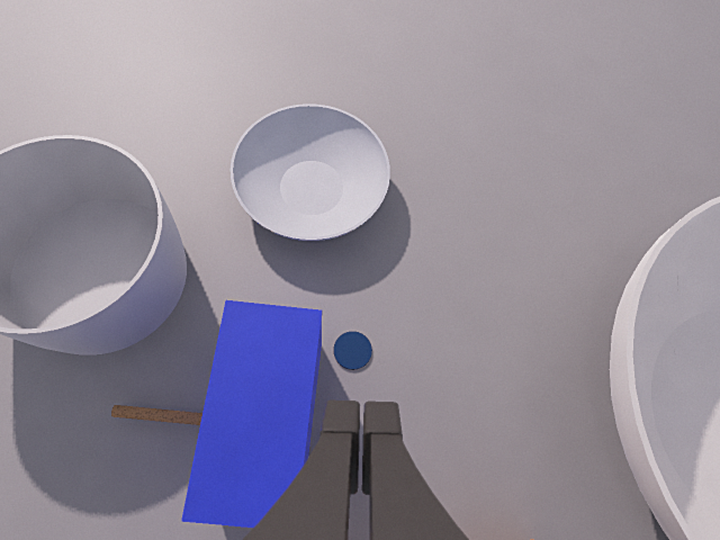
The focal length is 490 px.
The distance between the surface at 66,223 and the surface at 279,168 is 0.138 m.
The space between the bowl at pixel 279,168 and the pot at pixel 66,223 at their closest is 0.039 m.
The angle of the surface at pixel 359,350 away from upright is 90 deg.
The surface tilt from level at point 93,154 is 89 deg.
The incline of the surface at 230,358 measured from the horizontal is 0 deg.
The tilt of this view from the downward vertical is 22 deg.
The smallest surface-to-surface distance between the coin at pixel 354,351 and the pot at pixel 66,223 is 0.099 m.
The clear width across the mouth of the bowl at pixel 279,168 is 0.099 m.
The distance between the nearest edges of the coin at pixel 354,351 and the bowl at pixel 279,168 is 0.058 m.
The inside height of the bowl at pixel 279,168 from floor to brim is 0.024 m.
